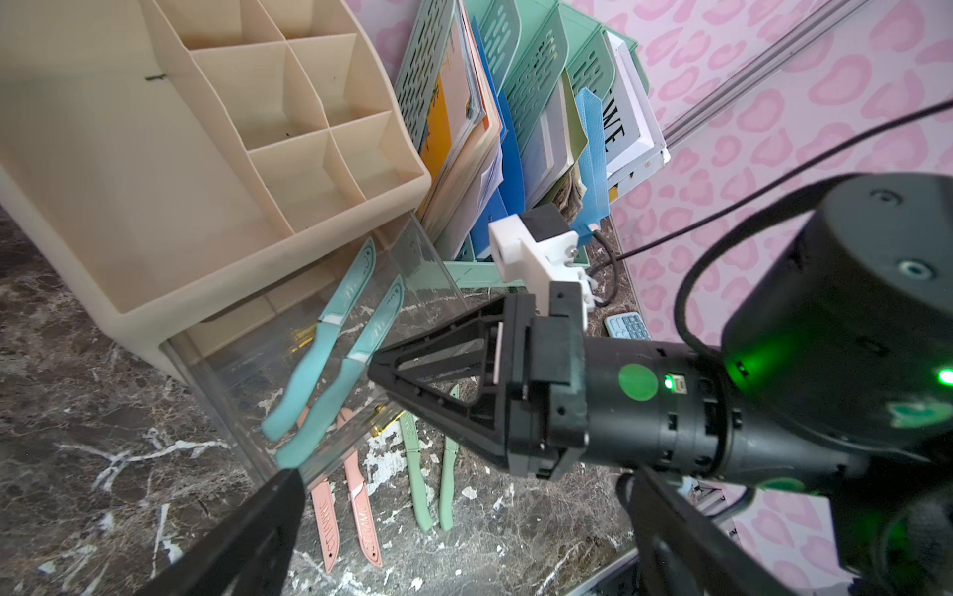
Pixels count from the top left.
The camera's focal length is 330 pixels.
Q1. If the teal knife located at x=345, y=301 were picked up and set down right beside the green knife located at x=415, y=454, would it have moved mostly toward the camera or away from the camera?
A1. Away from the camera

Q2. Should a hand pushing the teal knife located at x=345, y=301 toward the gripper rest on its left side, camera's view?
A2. Yes

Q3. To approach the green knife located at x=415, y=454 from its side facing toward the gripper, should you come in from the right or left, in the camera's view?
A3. Right

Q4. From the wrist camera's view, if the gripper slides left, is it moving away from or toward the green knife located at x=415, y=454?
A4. Toward

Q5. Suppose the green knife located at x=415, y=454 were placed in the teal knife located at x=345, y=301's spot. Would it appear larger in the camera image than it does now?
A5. Yes

